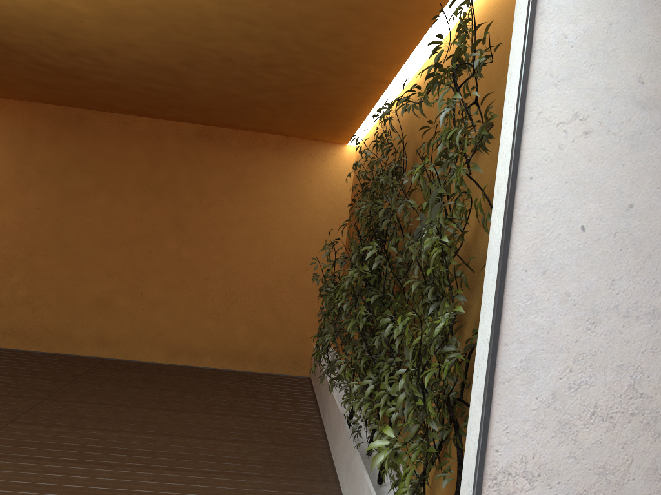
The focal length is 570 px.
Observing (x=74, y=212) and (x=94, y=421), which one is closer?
(x=94, y=421)

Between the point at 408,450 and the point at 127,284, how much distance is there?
5684mm

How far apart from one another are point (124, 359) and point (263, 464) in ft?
11.6

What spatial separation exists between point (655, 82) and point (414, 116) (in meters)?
2.54

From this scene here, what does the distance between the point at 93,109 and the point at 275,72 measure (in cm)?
335

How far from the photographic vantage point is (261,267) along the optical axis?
7.21 m

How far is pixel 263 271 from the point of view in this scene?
7.21 metres

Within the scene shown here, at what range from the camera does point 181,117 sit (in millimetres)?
6834

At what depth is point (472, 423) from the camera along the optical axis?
1.69 metres

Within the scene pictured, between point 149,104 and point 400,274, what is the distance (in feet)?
14.0

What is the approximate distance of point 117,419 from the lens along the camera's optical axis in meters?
4.76

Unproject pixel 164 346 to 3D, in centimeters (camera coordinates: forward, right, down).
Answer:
(709, -206, 123)

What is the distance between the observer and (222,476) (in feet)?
12.7

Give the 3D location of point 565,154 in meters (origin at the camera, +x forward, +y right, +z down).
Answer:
(1.62, 0.66, -0.26)

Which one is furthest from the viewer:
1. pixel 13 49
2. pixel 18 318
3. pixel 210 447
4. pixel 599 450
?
pixel 18 318

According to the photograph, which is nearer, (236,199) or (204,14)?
(204,14)

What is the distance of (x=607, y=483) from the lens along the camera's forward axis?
1.63m

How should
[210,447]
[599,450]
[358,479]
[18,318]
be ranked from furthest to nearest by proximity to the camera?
1. [18,318]
2. [210,447]
3. [358,479]
4. [599,450]

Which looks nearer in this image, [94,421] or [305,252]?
[94,421]

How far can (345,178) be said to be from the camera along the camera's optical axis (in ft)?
24.0

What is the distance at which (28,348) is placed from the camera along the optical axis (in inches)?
273

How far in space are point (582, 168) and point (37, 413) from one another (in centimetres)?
465

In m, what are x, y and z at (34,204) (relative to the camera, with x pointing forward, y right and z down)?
(6.94, -3.59, -0.52)
